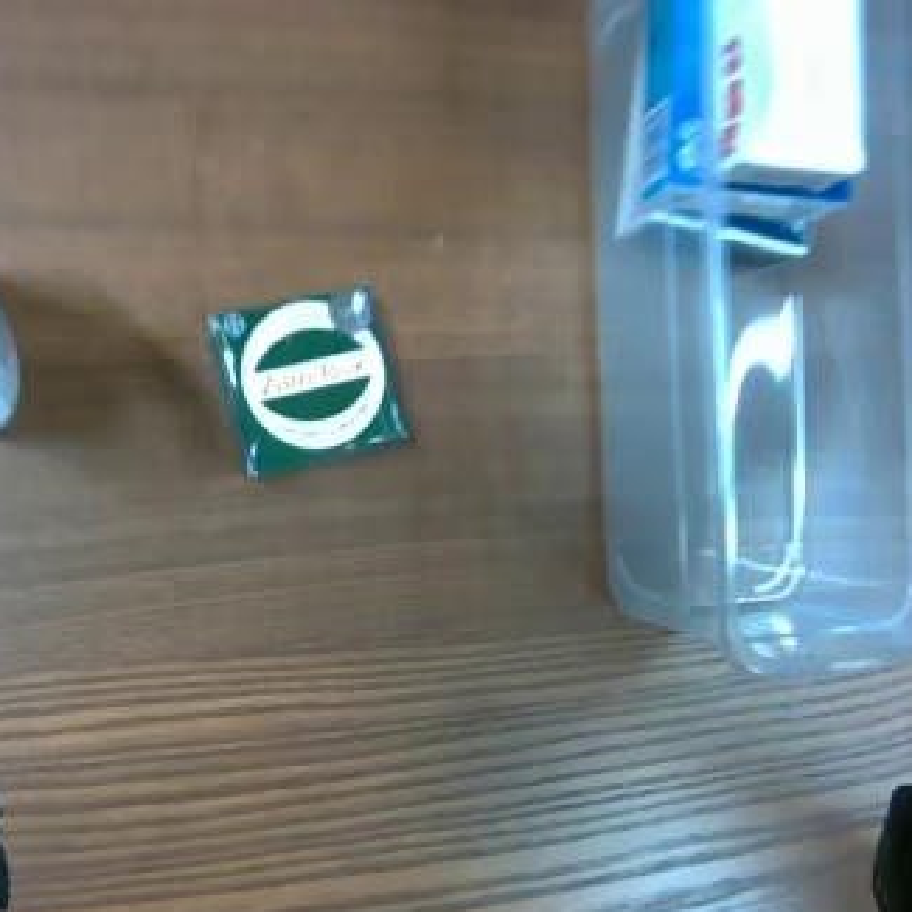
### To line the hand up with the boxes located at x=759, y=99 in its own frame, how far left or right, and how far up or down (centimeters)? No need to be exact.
To center the boxes located at x=759, y=99 on the tool axis, the gripper moves 12 cm to the right and 6 cm up.

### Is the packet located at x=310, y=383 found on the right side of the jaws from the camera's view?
no

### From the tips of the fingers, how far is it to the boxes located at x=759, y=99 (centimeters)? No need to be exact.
Close to 33 cm.

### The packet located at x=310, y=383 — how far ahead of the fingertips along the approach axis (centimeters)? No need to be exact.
That'd be 27 cm.

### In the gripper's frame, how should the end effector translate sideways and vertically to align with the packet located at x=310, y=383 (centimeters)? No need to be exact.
Shift 5 cm to the left and 4 cm down.

